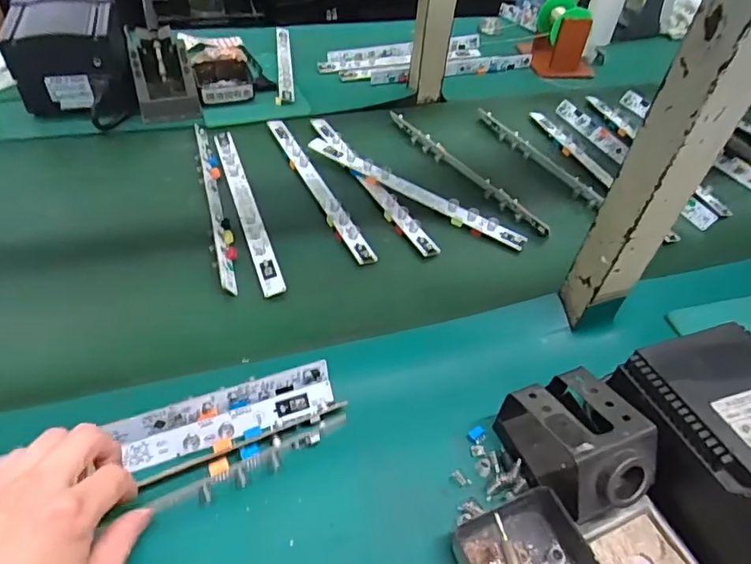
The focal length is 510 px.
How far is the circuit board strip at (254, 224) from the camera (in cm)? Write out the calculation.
Endpoints: (221, 131), (276, 295)
Physical size ≈ 19.5 cm
Size in the image = √((276 - 221)² + (295 - 131)²) = 173 px
Depth = focal length · physical size / size in the image = 510 · 19.5 / 173 = 57.5 cm
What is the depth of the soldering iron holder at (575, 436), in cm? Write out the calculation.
Endpoints: (511, 392), (639, 498)
Physical size ≈ 12.0 cm
Size in the image = √((639 - 511)² + (498 - 392)²) = 166 px
Depth = focal length · physical size / size in the image = 510 · 12.0 / 166 = 36.9 cm
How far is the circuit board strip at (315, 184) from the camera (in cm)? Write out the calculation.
Endpoints: (269, 120), (369, 264)
Physical size ≈ 21.1 cm
Size in the image = √((369 - 269)² + (264 - 120)²) = 175 px
Depth = focal length · physical size / size in the image = 510 · 21.1 / 175 = 61.5 cm
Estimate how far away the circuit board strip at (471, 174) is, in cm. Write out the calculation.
Endpoints: (390, 116), (549, 233)
Physical size ≈ 25.3 cm
Size in the image = √((549 - 390)² + (233 - 116)²) = 197 px
Depth = focal length · physical size / size in the image = 510 · 25.3 / 197 = 65.5 cm
